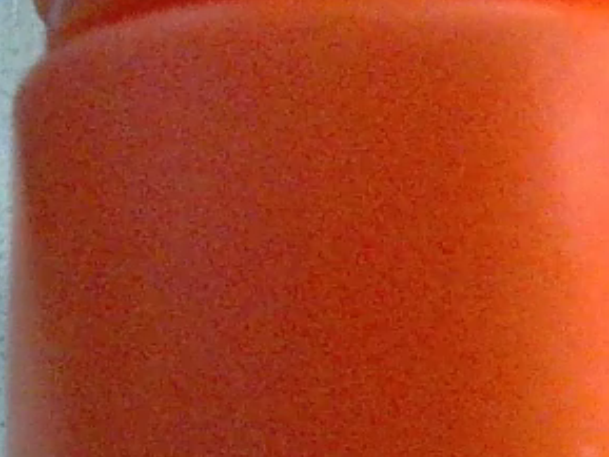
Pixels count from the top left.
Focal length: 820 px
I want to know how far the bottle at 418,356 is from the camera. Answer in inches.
1.8
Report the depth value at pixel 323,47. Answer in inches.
1.9
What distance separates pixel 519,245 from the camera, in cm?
4.5
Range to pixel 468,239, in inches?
1.8
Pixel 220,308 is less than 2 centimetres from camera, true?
No
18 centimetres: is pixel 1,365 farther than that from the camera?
Yes
